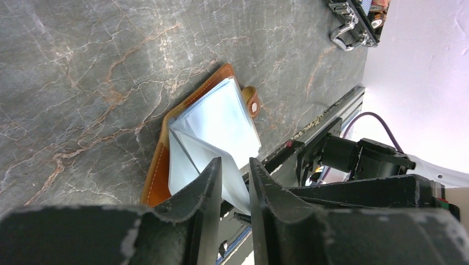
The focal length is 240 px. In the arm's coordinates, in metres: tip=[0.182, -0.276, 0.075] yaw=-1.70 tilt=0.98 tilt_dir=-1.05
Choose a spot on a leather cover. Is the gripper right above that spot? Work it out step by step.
Leather cover: at (155, 193)
Going straight down, the gripper lands at: (195, 147)
Error right in the picture ≈ -0.019 m
Error up in the picture ≈ -0.042 m
Picture right, in the arm's axes = (cos(yaw), sin(yaw)) = (cos(-1.70), sin(-1.70)) = (-0.129, -0.992)
Picture up, in the arm's axes = (-sin(yaw), cos(yaw)) = (0.992, -0.129)
Move = error right * picture right + error up * picture up = -0.019 * (-0.129, -0.992) + (-0.042) * (0.992, -0.129) = (-0.039, 0.024) m
New position = tip + move = (0.182, -0.276) + (-0.039, 0.024) = (0.143, -0.252) m
Length of the move = sqrt((-0.039)^2 + 0.024^2) = 0.046 m
Lined up (within 0.02 m)? 0.046 >= 0.02, so no
